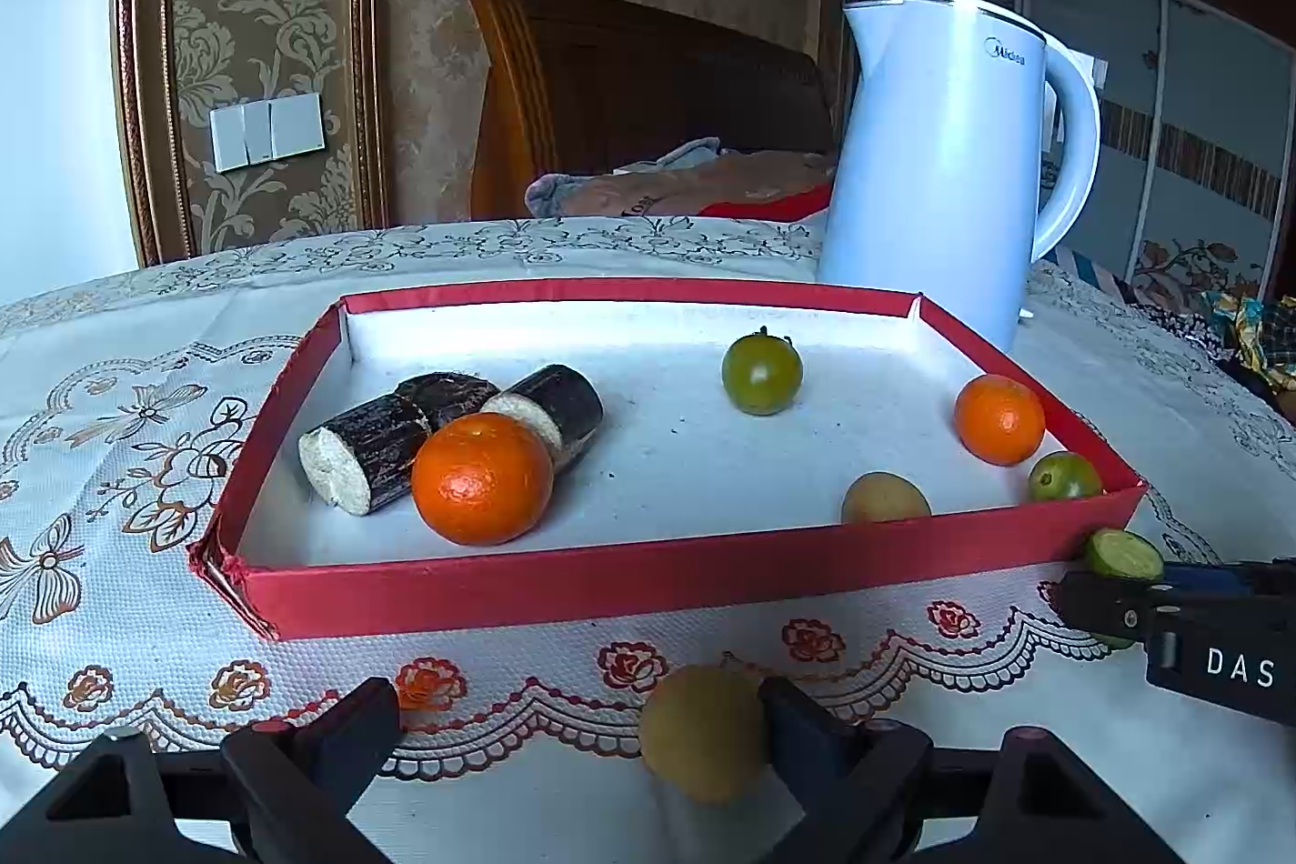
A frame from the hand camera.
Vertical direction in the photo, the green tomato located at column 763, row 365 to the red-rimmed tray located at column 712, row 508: down.
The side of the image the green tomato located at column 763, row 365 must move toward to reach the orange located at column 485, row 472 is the left.
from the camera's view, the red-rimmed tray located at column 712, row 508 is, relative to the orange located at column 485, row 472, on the right.
